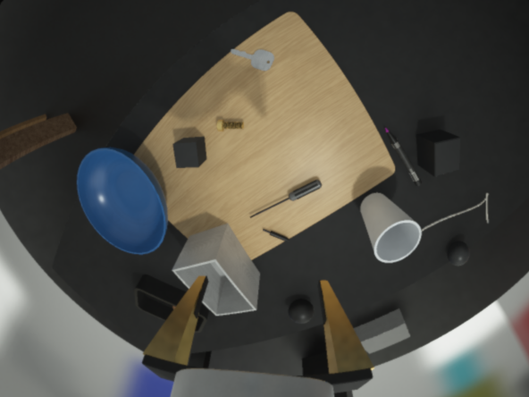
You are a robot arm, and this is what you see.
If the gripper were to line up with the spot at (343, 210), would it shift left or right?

Right.

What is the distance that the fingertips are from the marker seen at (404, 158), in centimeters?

27.0 centimeters.

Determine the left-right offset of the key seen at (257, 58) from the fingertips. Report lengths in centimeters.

1.6 centimeters left.

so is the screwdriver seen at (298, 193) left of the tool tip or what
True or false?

False.

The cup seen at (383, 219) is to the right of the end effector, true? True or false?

True.

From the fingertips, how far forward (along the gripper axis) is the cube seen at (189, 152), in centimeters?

15.7 centimeters.

